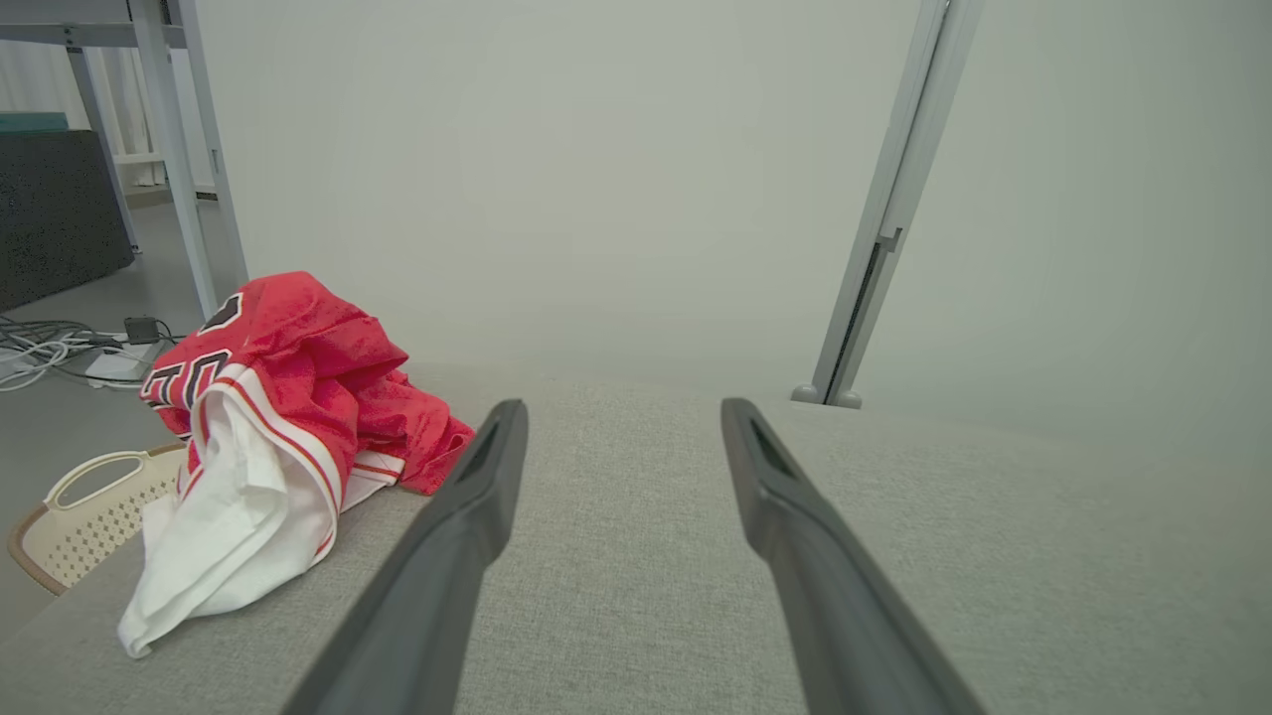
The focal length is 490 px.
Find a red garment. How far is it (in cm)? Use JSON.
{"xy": [289, 351], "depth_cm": 25.8}
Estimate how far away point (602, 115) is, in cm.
66.4
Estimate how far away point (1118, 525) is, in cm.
33.5
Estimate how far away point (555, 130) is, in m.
0.677
